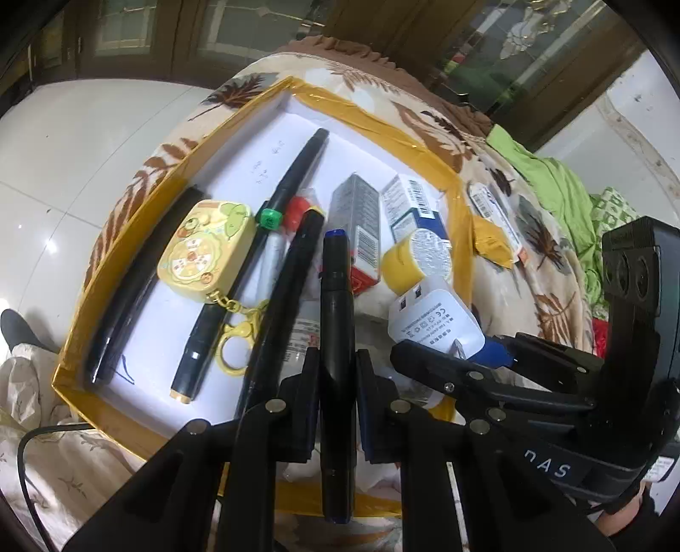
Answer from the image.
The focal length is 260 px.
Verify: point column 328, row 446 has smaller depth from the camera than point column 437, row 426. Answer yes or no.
no
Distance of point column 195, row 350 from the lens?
approx. 4.9 in
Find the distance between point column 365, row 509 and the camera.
approx. 4.3 in
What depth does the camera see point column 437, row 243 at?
approx. 6.7 in
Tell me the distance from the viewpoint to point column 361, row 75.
approx. 13.8 in
